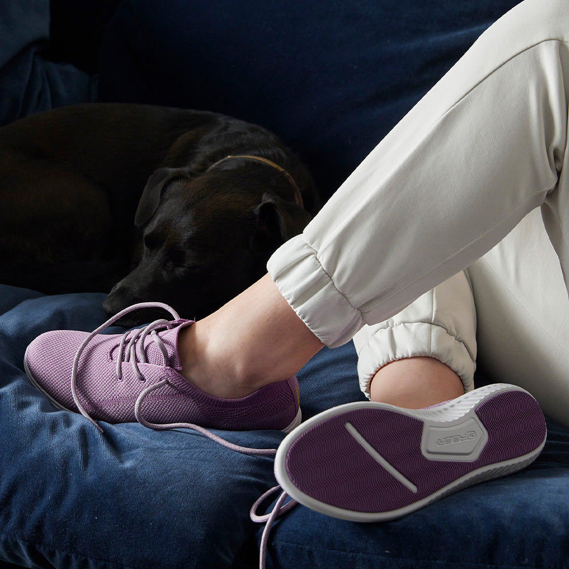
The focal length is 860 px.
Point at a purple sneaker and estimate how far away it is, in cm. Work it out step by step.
Location: (147, 380)
Endpoints: (26, 353), (299, 414)
Span in the image = √((299 − 26)² + (414 − 353)²) = 280 px
Physical span ≈ 28.7 cm
Depth = focal length × physical span ÷ span in the image = 860 × 28.7 ÷ 280 = 88.2 cm
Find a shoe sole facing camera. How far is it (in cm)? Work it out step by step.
Location: (407, 452)
Endpoints: (277, 479), (543, 424)
Span in the image = √((543 − 277)² + (479 − 424)²) = 272 px
Physical span ≈ 22.2 cm
Depth = focal length × physical span ÷ span in the image = 860 × 22.2 ÷ 272 = 70.2 cm
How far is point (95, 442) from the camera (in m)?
0.81
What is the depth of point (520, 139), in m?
0.70
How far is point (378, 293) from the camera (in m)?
0.73
